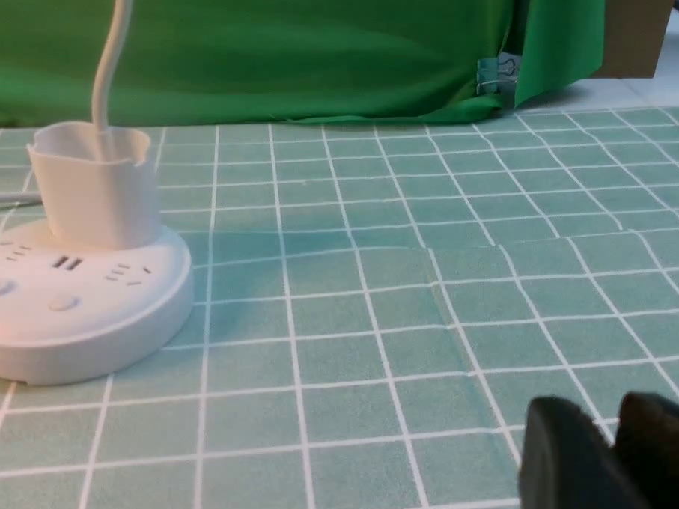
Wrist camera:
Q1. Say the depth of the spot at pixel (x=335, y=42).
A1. around 60.3 cm

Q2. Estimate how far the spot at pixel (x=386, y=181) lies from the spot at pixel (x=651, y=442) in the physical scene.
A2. around 44.2 cm

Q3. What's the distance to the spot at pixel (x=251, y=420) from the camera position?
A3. around 32.8 cm

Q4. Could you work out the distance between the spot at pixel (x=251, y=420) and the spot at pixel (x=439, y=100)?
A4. around 40.4 cm

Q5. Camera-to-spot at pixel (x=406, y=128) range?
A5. around 63.4 cm

